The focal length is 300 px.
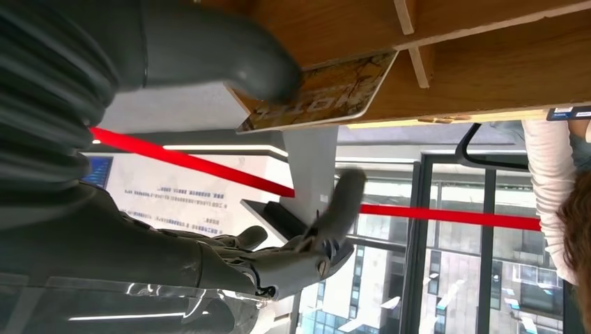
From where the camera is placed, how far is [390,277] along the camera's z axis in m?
3.54

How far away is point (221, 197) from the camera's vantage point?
11.860 ft

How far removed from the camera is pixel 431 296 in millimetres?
3225

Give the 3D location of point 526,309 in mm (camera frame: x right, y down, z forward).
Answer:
(2174, 1312, 2787)

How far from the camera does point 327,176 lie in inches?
51.66

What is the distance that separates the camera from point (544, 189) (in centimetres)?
64.1

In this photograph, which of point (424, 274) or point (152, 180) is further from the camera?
point (152, 180)

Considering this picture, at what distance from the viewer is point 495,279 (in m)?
2.96

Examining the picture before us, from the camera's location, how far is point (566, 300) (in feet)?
8.59

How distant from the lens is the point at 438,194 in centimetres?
351.2

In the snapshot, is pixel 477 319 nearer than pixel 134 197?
Yes

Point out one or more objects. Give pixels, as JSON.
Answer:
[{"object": "gold-patterned key card", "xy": [320, 88]}]

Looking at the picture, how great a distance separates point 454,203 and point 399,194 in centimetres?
61.7

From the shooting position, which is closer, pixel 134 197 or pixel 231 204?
pixel 231 204

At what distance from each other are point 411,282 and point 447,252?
0.51 m

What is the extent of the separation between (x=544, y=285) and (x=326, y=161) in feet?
9.31

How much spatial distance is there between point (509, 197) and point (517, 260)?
2.122ft

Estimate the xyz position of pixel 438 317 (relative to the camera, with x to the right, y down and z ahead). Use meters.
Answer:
(1.515, 1.560, 3.149)
